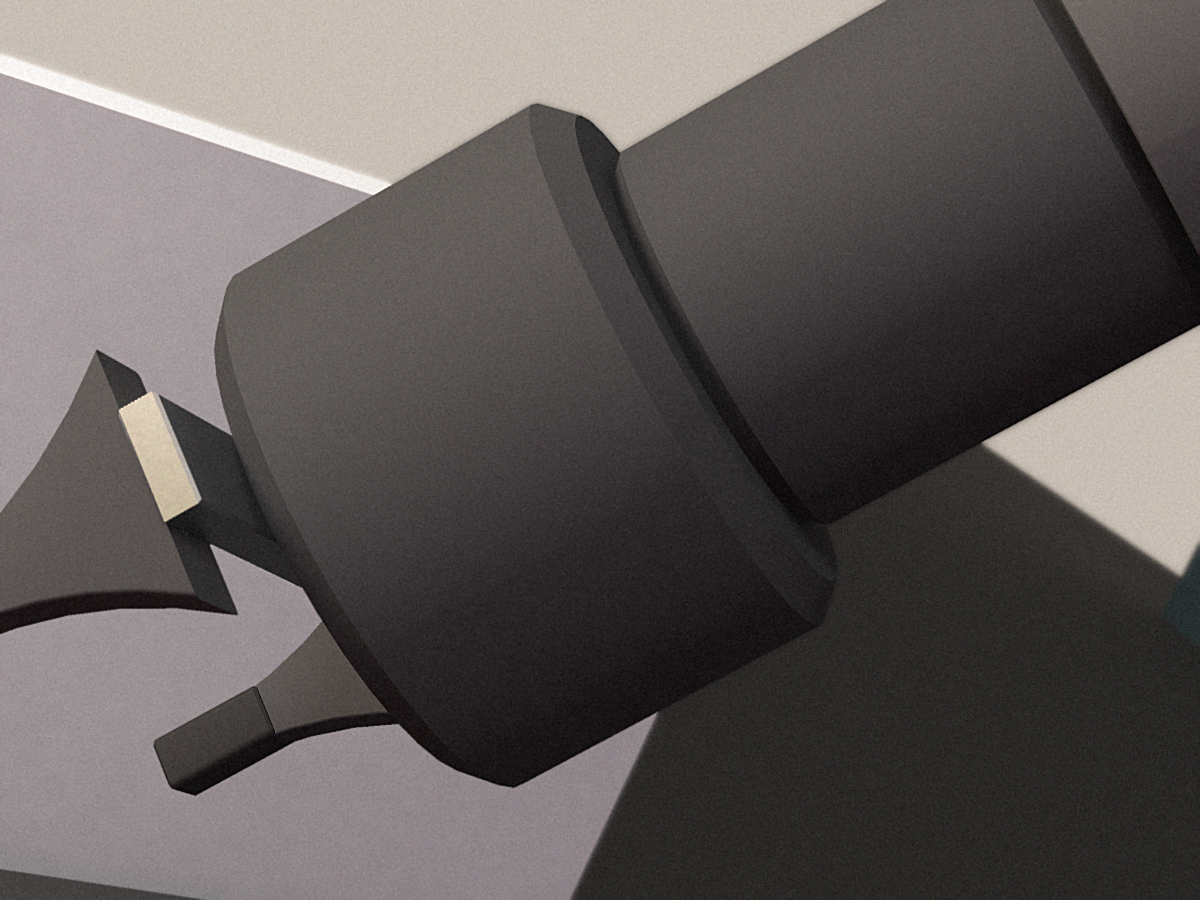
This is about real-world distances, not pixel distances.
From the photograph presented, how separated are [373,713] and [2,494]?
18.6cm

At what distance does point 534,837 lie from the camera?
758mm

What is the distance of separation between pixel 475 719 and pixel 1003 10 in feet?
0.386

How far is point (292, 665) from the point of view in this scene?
19.30 inches

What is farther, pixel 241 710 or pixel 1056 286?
pixel 241 710

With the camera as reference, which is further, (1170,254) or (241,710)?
(241,710)

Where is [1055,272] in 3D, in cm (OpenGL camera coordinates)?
(5.9, 2.3, -39.8)

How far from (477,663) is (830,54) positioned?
9.5 cm

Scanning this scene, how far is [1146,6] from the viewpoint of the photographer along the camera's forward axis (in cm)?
38.6

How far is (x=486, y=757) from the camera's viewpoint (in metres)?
0.417

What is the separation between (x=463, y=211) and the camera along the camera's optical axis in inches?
16.04

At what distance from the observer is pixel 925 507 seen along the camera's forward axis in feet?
17.291

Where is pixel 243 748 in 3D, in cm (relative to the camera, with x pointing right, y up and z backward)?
(-5.7, -4.8, -48.9)

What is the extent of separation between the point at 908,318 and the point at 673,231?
3.3 centimetres

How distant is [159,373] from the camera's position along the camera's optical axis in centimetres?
65.0

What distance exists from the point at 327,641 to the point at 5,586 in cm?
9.9

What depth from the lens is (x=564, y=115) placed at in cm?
42.5

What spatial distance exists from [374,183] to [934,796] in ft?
9.668

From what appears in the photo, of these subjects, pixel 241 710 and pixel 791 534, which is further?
pixel 241 710

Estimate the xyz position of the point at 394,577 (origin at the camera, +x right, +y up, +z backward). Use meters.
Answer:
(-0.027, -0.017, -0.399)

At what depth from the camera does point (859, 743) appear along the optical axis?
362.9cm
